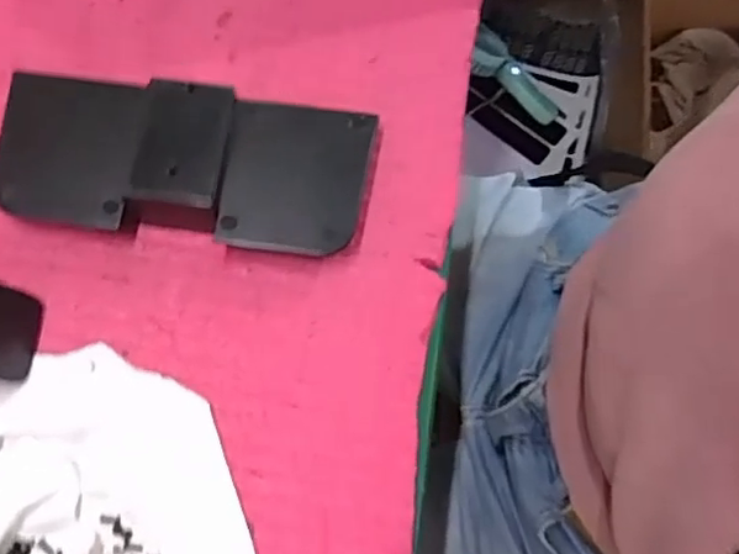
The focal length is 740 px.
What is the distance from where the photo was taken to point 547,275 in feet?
1.630

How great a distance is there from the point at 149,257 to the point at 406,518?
0.159 m

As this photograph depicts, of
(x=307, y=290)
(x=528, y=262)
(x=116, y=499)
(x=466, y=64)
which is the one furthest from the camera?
(x=528, y=262)

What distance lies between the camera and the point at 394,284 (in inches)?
13.20

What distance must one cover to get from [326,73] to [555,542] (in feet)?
1.007

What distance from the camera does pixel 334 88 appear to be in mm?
360

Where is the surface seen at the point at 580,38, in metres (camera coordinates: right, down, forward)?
(0.308, -0.349, 1.107)

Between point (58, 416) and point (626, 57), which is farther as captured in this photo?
point (626, 57)

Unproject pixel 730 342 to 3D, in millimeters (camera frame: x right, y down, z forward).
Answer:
(128, 23, 275)

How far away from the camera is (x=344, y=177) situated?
0.329m

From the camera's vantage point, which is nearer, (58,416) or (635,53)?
(58,416)

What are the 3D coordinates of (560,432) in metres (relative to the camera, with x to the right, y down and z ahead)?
(0.110, 0.090, 0.443)

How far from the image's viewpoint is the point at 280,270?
0.335 meters

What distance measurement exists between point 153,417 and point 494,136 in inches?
33.16

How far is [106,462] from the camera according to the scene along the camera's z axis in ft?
0.998

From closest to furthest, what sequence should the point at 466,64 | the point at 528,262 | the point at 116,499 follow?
1. the point at 116,499
2. the point at 466,64
3. the point at 528,262

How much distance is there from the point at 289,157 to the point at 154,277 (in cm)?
8.1

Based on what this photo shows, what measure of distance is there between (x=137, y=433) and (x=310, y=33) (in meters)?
0.207

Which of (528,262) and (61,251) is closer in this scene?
(61,251)

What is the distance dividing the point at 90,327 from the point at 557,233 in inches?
12.56

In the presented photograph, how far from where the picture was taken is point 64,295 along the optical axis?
321 millimetres

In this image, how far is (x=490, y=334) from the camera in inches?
21.02

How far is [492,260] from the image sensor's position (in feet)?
1.829
